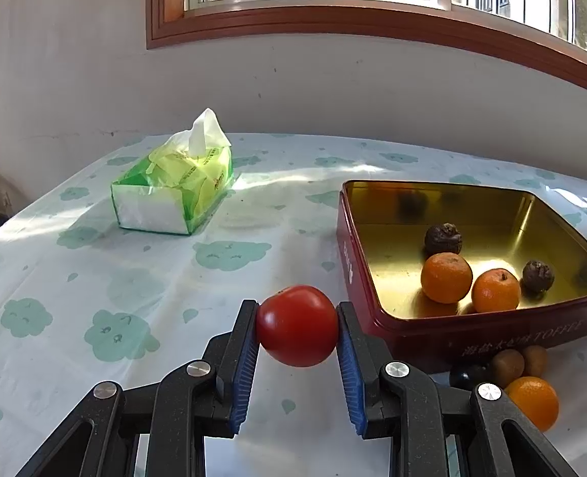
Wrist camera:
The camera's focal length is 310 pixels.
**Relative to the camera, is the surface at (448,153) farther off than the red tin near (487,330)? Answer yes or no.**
Yes

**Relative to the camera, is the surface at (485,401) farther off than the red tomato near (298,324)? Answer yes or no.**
No

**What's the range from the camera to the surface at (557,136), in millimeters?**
Around 541 millimeters.

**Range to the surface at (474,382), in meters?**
It's about 0.143 meters away.

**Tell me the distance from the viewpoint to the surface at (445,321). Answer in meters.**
I'd estimate 0.144 meters.

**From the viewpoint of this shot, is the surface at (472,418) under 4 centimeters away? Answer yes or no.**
No

